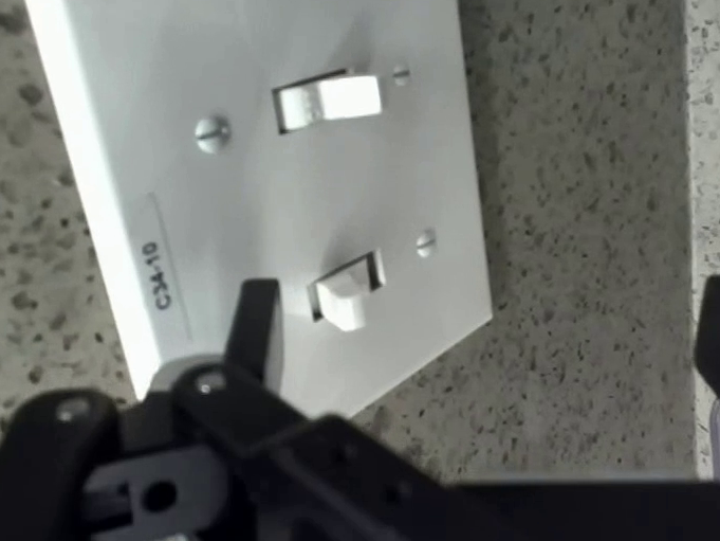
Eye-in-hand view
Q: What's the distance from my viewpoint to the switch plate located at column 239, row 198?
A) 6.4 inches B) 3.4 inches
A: A
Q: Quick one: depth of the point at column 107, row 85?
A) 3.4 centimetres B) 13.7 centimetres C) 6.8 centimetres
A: B
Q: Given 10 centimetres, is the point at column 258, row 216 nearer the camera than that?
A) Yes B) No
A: B
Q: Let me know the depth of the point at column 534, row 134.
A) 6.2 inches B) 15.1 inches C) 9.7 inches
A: C
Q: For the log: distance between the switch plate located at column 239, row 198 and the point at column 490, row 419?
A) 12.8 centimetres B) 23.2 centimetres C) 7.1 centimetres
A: A
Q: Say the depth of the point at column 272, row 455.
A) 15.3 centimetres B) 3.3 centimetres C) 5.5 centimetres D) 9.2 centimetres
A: D
